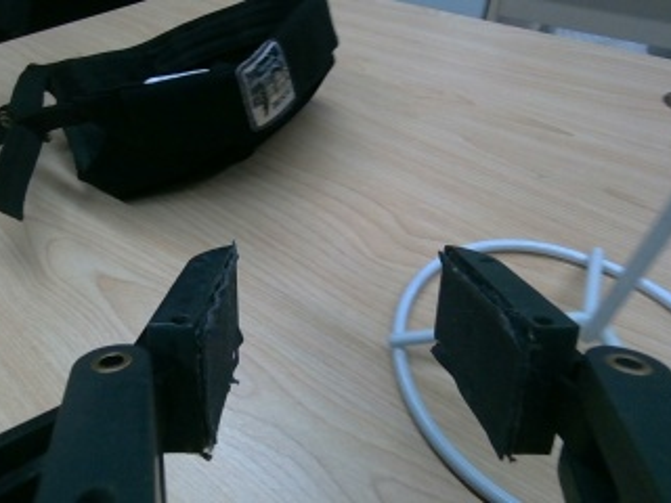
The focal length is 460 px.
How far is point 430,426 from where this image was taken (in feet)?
0.54

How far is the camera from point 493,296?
8.5cm

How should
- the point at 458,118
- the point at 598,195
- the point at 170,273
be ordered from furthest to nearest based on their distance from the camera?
the point at 458,118 > the point at 598,195 > the point at 170,273

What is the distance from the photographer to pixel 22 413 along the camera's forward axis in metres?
0.16

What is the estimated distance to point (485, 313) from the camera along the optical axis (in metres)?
0.08

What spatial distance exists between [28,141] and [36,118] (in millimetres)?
13

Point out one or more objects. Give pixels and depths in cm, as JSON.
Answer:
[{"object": "cap", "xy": [168, 93], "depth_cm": 21.1}]

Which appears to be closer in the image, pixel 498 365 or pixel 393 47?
pixel 498 365

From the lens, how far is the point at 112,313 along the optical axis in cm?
19.6

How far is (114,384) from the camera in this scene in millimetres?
60

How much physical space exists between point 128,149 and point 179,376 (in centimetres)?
19.3

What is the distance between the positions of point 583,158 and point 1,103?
0.42m

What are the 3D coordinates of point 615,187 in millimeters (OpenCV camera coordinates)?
(163, -37, 279)

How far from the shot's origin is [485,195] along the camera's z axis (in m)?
0.27

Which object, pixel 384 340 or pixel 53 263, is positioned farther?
pixel 53 263

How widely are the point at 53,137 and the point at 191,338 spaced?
30.0 centimetres

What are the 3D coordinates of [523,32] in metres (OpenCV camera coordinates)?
(0.183, -0.216, 0.462)

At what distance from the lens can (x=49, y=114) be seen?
0.700 ft
